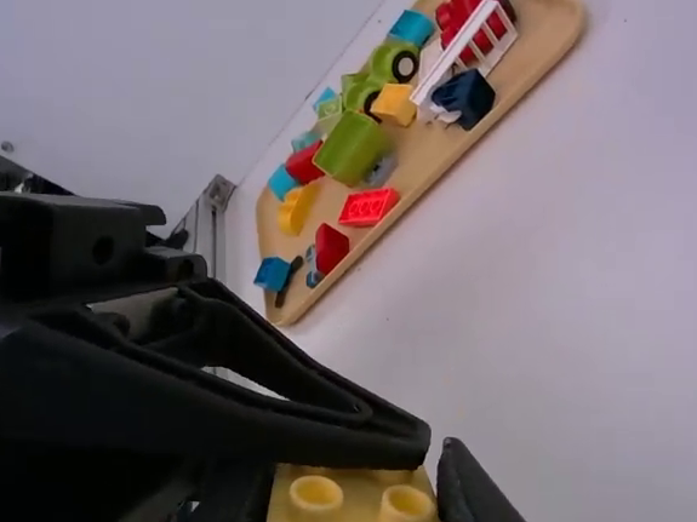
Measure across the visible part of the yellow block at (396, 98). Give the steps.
True size ~ 3.8 cm
Opposite edges: (390, 121), (401, 84)
Size in pixels = sqrt((401 - 390)**2 + (121 - 84)**2) = 39 px
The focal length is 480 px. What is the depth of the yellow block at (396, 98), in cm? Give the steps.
Depth = focal length * true size / size in pixels = 480 * 3.8 / 39 = 46.8 cm
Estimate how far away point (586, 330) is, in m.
0.255
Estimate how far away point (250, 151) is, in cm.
78.2
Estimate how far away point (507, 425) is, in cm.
26.6
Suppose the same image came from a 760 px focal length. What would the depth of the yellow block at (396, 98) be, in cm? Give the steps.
Depth = focal length * true size / size in pixels = 760 * 3.8 / 39 = 74.1 cm
